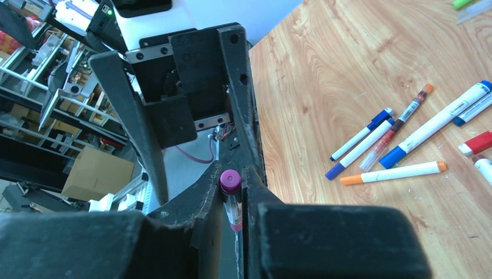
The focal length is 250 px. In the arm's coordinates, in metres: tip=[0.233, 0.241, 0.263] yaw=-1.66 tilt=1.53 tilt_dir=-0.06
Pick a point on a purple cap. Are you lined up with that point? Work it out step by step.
Purple cap: at (230, 176)
Going straight down, the gripper lands at: (380, 245)
Offset right in the picture ≈ 0.019 m (measured parallel to the ground, though from here the point appears left of the landing spot)
Offset up in the picture ≈ -0.020 m (measured parallel to the ground, though from here the point appears above the landing spot)
Picture right, in the arm's axes = (cos(yaw), sin(yaw)) = (cos(-1.66), sin(-1.66)) = (-0.089, -0.996)
Picture up, in the arm's axes = (-sin(yaw), cos(yaw)) = (0.996, -0.089)
Move = offset right * picture right + offset up * picture up = 0.019 * (-0.089, -0.996) + (-0.020) * (0.996, -0.089) = (-0.022, -0.017) m
Target = tip + move = (0.233, 0.241) + (-0.022, -0.017) = (0.211, 0.224) m
Length of the move = sqrt((-0.022)^2 + (-0.017)^2) = 0.028 m
Lined up (within 0.02 m)? 0.028 >= 0.02, so no
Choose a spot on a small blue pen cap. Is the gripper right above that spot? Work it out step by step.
Small blue pen cap: at (335, 171)
Going straight down, the gripper lands at: (380, 245)
Offset right in the picture ≈ -0.027 m
Offset up in the picture ≈ 0.108 m
Picture right, in the arm's axes = (cos(yaw), sin(yaw)) = (cos(-1.66), sin(-1.66)) = (-0.089, -0.996)
Picture up, in the arm's axes = (-sin(yaw), cos(yaw)) = (0.996, -0.089)
Move = offset right * picture right + offset up * picture up = -0.027 * (-0.089, -0.996) + 0.108 * (0.996, -0.089) = (0.110, 0.017) m
Target = tip + move = (0.233, 0.241) + (0.110, 0.017) = (0.343, 0.258) m
Length of the move = sqrt(0.110^2 + 0.017^2) = 0.111 m
Lined up (within 0.02 m)? 0.111 >= 0.02, so no
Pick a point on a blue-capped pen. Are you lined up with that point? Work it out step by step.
Blue-capped pen: at (386, 113)
Going straight down, the gripper lands at: (380, 245)
Offset right in the picture ≈ 0.066 m
Offset up in the picture ≈ 0.160 m
Picture right, in the arm's axes = (cos(yaw), sin(yaw)) = (cos(-1.66), sin(-1.66)) = (-0.089, -0.996)
Picture up, in the arm's axes = (-sin(yaw), cos(yaw)) = (0.996, -0.089)
Move = offset right * picture right + offset up * picture up = 0.066 * (-0.089, -0.996) + 0.160 * (0.996, -0.089) = (0.153, -0.080) m
Target = tip + move = (0.233, 0.241) + (0.153, -0.080) = (0.386, 0.161) m
Length of the move = sqrt(0.153^2 + (-0.080)^2) = 0.173 m
Lined up (within 0.02 m)? 0.173 >= 0.02, so no
